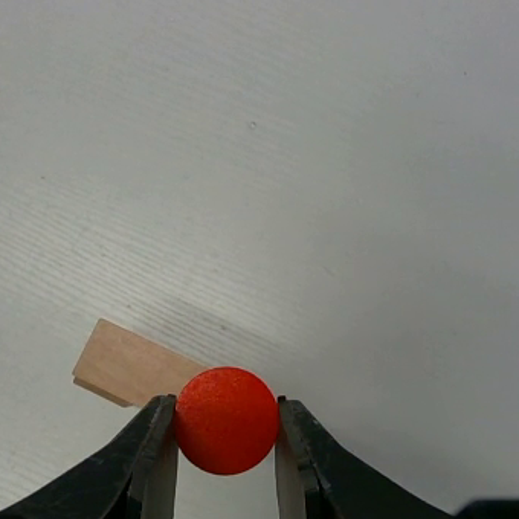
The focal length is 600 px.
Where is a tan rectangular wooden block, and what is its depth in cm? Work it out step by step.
Pixel: (124, 367)
Endpoints: (122, 404), (152, 342)
Size in pixels = sqrt((152 - 122)^2 + (404 - 342)^2) = 69 px
Real size ≈ 2.7 cm
Depth = focal length * real size / size in pixels = 600 * 2.7 / 69 = 23.5 cm
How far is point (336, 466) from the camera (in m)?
0.10
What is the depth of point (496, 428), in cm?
29.0
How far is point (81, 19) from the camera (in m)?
0.31
